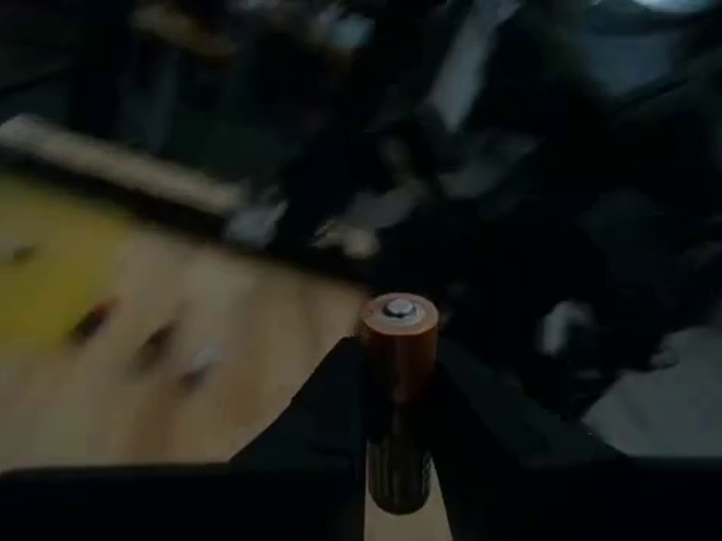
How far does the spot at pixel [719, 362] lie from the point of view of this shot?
3.82 m
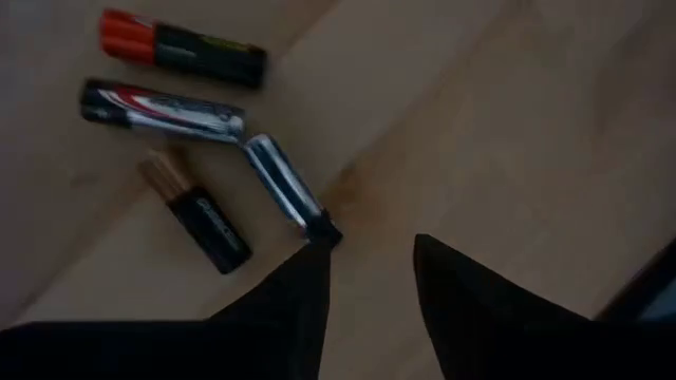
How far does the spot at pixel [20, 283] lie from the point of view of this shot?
0.11 m
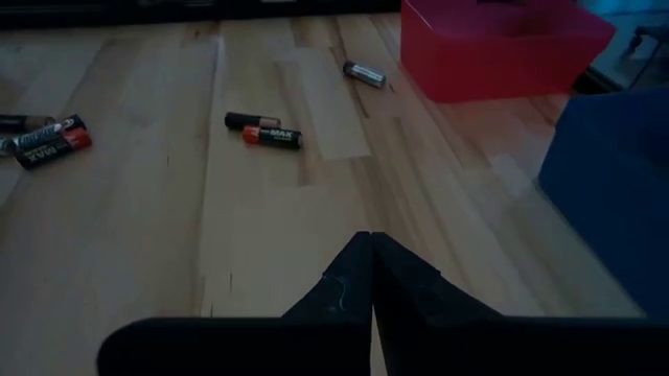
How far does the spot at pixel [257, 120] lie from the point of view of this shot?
0.29 m
